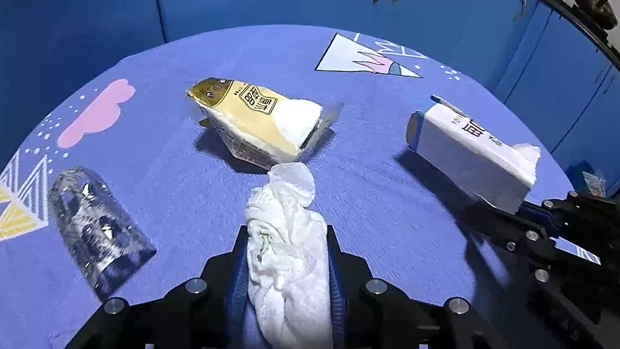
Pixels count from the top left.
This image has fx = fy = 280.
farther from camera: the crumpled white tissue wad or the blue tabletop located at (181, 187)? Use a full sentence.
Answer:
When the crumpled white tissue wad and the blue tabletop are compared by camera distance, the farther is the blue tabletop.
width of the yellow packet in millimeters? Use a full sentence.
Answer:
To grasp the yellow packet, the gripper must open about 69 mm.
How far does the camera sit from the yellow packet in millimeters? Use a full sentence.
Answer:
Measured from the camera, the yellow packet is 154 mm away.
